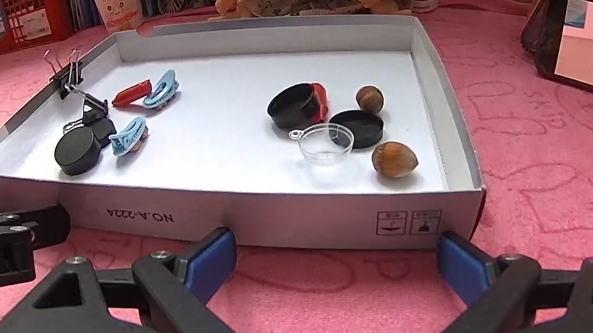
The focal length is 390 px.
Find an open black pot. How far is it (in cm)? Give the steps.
Location: (295, 106)
Edge pixels: (270, 117), (326, 97)
Apparent size = sqrt((326 - 270)^2 + (117 - 97)^2) = 59 px
Real size: about 3.7 cm
Distance = focal length * real size / apparent size = 390 * 3.7 / 59 = 24.5 cm
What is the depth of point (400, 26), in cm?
32.4
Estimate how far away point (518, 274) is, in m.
0.082
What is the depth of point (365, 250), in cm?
17.1
